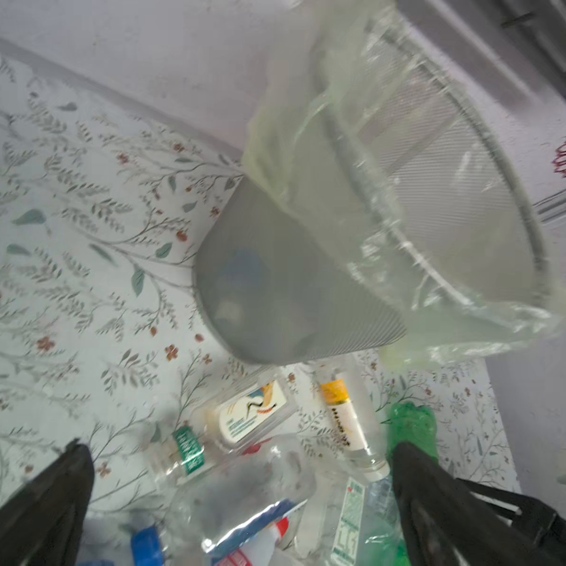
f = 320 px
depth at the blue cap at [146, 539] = 10.6 inches.
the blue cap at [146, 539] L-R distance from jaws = Left: 3.3 inches.
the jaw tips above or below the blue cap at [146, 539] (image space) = Above.
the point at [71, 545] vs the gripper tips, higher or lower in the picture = Lower.
